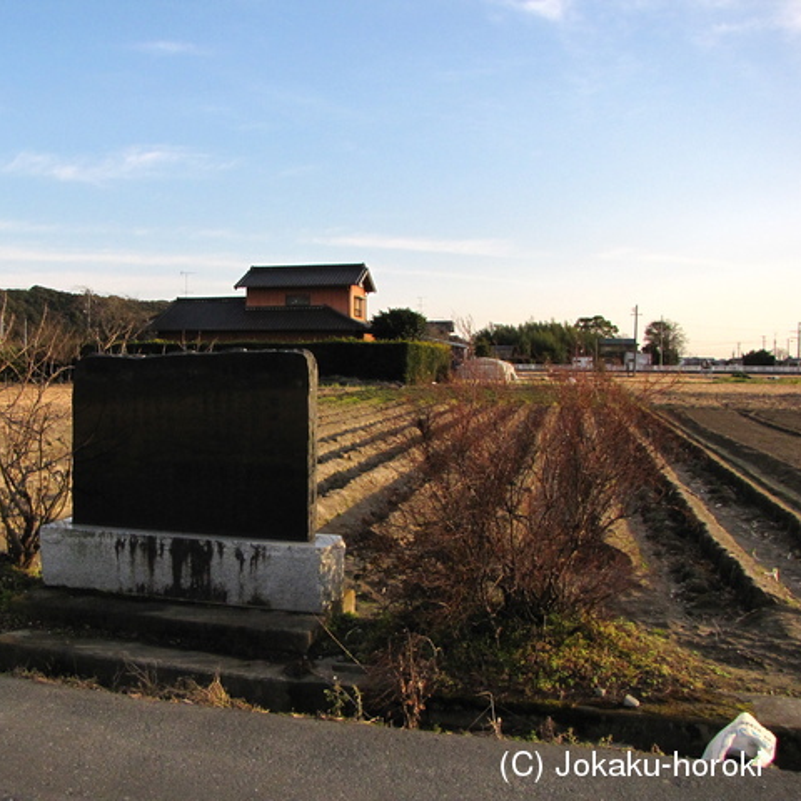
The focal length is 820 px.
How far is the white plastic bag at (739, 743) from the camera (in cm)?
305.1
